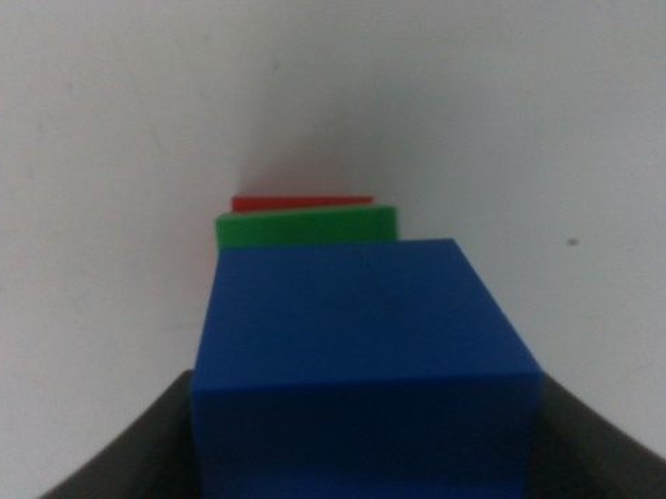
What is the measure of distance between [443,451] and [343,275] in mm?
46

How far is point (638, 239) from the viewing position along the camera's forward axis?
0.29 m

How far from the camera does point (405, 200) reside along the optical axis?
272 millimetres

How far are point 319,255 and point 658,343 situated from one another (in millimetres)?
212

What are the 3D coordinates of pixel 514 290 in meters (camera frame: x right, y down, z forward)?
(0.081, 0.018, 0.282)

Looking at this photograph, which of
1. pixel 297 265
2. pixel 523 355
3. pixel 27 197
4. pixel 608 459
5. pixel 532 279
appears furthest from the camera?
pixel 532 279

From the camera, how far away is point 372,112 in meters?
0.27

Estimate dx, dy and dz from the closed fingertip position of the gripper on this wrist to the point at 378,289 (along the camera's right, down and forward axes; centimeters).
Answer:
(0.5, -2.3, 1.6)

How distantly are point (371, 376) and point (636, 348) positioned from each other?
230 millimetres

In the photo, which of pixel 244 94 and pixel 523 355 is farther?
pixel 244 94

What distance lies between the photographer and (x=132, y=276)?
26.1cm

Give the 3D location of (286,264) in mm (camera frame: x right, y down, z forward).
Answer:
(-11, 3, 150)

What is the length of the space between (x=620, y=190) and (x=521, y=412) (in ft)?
0.70

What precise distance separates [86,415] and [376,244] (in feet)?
0.55

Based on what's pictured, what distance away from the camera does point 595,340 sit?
289 millimetres

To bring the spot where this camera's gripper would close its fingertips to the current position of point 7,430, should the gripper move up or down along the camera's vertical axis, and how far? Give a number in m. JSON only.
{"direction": "down", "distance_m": 0.044}

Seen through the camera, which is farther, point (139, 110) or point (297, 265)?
point (139, 110)

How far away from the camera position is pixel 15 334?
259mm

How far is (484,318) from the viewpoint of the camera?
0.400 ft

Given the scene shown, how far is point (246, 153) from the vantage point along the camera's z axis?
261 mm

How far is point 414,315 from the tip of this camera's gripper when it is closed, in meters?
0.02

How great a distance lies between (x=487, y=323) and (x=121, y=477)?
71 mm

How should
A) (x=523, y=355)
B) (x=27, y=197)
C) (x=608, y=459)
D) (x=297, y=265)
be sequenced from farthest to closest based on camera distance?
(x=27, y=197)
(x=297, y=265)
(x=523, y=355)
(x=608, y=459)

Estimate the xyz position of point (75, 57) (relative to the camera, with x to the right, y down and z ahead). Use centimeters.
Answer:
(-10.1, -7.6, 25.0)

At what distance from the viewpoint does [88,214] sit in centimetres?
25.7

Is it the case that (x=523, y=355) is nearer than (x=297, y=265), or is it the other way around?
(x=523, y=355)

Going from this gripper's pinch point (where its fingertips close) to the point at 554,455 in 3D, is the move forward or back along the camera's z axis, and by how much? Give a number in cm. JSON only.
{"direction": "back", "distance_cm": 2.9}
